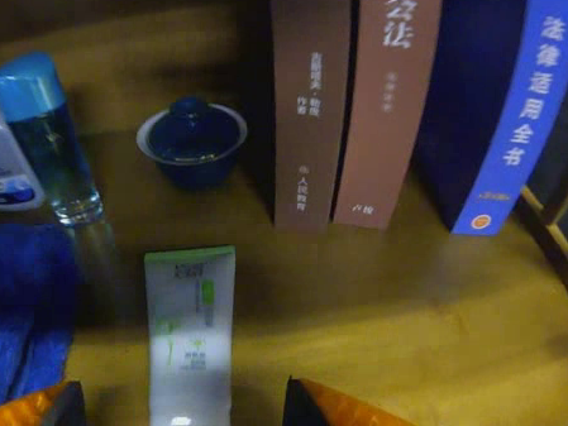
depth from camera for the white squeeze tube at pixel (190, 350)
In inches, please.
7.7 in
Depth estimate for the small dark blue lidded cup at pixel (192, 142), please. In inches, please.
10.4 in
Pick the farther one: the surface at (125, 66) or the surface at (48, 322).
the surface at (125, 66)
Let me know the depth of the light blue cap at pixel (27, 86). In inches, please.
7.0 in
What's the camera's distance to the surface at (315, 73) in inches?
7.3 in
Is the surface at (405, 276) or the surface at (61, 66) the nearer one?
the surface at (405, 276)
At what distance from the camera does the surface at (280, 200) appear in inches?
9.9 in
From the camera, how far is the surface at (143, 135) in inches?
10.8 in
